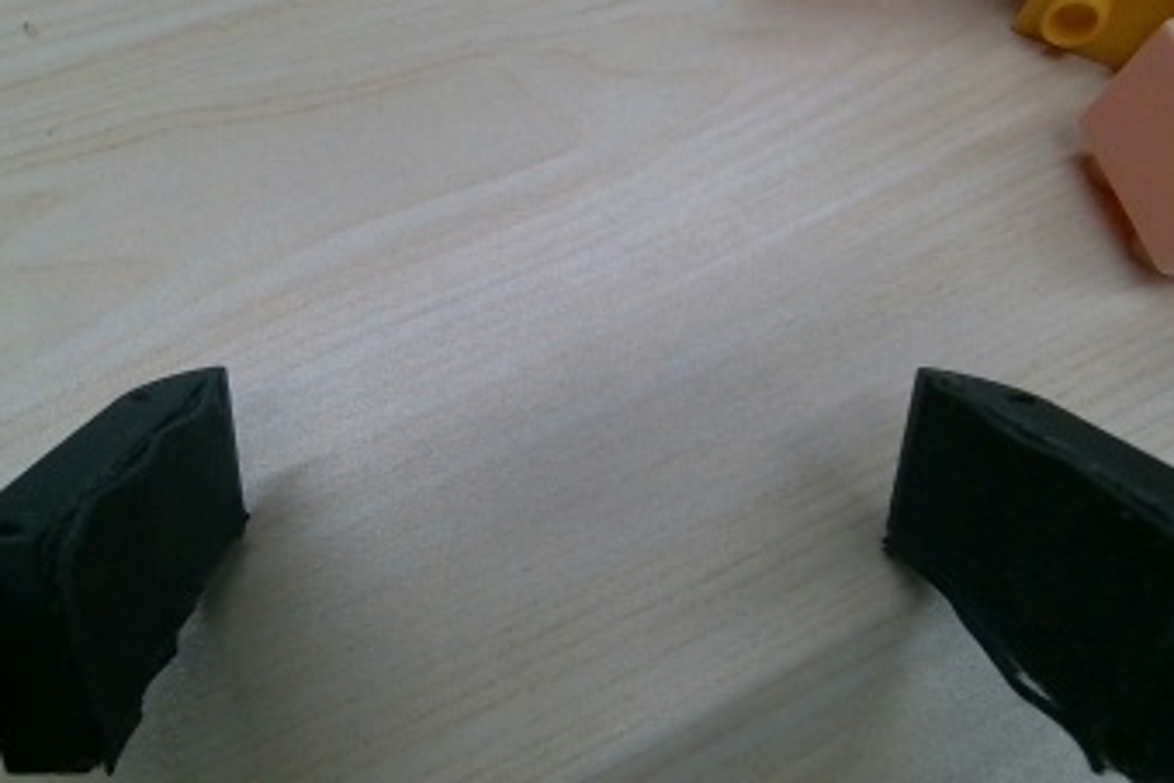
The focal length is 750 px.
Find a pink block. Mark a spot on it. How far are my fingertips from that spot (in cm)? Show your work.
Where the fingertips would meet: at (562, 417), depth ≈ 11.4 cm
Pink block: at (1158, 119), depth ≈ 11.0 cm
Forward = object depth - fingertip depth = 11.0 - 11.4 = -0.4 cm
Right of the fingertips ≈ 8.8 cm
Down from the fingertips ≈ -4.4 cm
Distance = √(forward² + right² + down²) = √((-0.4)² + 8.8² + (-4.4)²) = 9.8 cm
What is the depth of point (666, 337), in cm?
11.3
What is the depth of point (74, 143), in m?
0.133
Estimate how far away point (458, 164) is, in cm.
12.9
